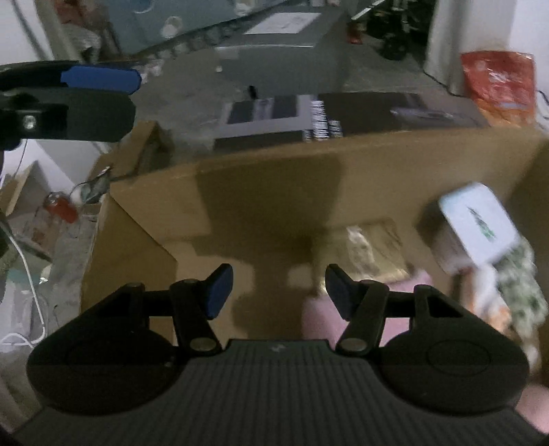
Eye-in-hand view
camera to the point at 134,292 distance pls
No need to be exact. The point at 134,292 sits about 0.08m away.
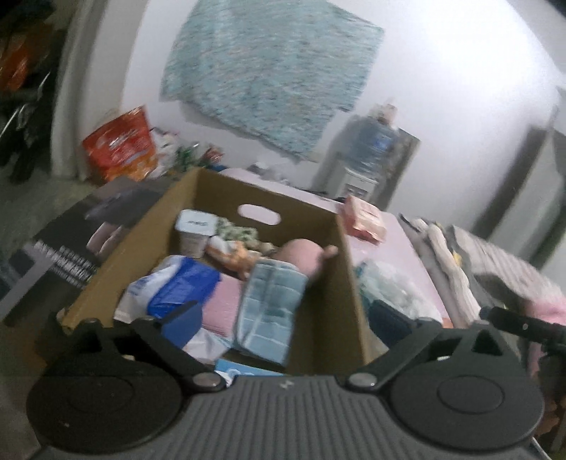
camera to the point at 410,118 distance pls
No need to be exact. The point at 410,118 sits about 1.74m away.
